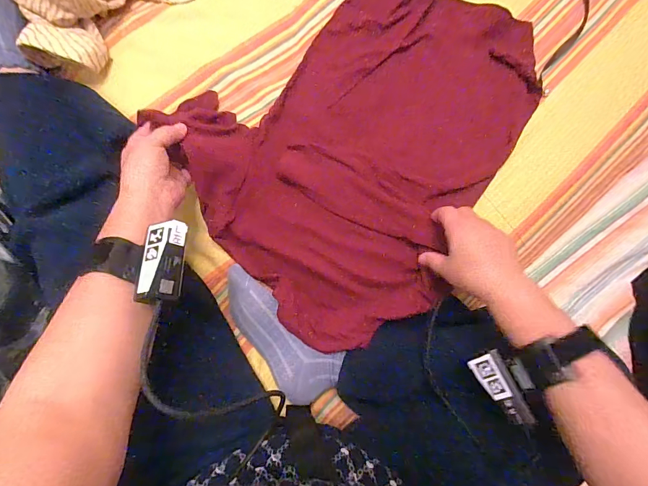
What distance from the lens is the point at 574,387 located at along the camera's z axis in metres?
0.291

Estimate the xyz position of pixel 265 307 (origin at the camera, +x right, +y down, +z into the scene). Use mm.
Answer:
(-73, 81, 463)

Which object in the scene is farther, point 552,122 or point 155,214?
point 552,122

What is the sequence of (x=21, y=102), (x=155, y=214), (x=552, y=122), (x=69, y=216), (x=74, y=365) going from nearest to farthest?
1. (x=74, y=365)
2. (x=155, y=214)
3. (x=69, y=216)
4. (x=21, y=102)
5. (x=552, y=122)

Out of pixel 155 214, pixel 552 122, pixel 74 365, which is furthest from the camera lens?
pixel 552 122

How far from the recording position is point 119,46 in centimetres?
50.2

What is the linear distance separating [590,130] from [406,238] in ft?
1.055

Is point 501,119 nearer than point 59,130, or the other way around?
point 59,130

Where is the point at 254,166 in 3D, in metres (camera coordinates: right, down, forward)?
(-0.091, -0.102, 0.475)

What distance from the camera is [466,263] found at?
377 mm

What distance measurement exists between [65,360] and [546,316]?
385 mm

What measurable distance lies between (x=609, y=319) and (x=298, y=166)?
498mm

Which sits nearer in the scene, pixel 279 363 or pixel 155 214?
pixel 155 214

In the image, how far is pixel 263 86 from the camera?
502mm

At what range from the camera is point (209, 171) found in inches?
17.66

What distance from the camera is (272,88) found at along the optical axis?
1.645ft

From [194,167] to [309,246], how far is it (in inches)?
6.94

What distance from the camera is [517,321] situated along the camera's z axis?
32.9 centimetres

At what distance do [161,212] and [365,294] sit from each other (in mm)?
271

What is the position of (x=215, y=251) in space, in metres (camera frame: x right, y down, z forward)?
(-0.147, 0.011, 0.495)

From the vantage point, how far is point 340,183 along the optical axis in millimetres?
493

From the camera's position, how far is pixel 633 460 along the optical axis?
0.852ft

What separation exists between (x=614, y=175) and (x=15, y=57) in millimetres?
862
